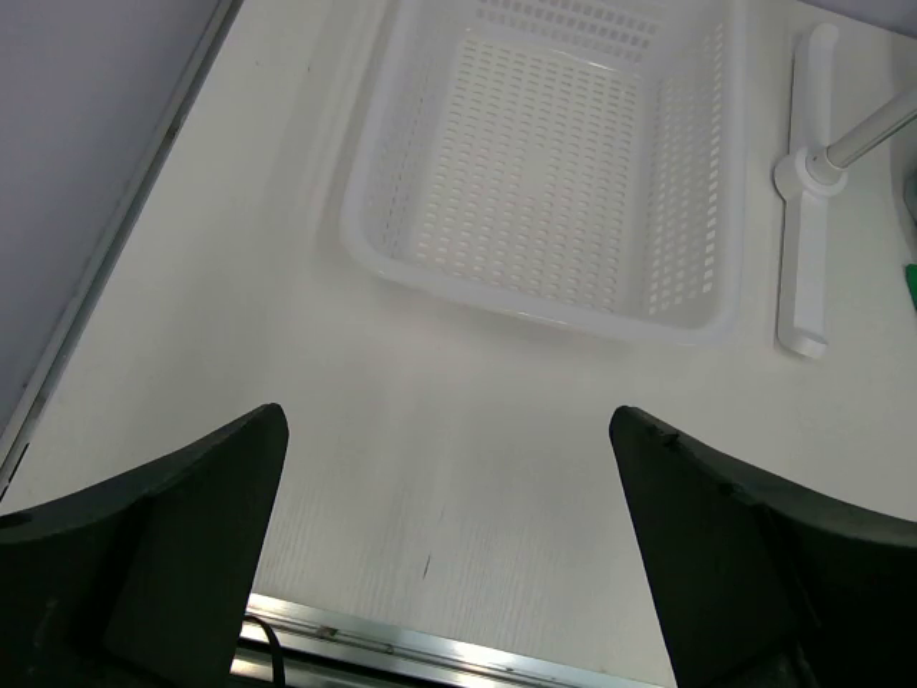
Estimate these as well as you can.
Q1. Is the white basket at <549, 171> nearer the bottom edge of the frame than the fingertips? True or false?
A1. False.

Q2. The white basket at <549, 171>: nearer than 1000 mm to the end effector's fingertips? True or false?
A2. True.

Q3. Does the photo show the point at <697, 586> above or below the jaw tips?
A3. Below.

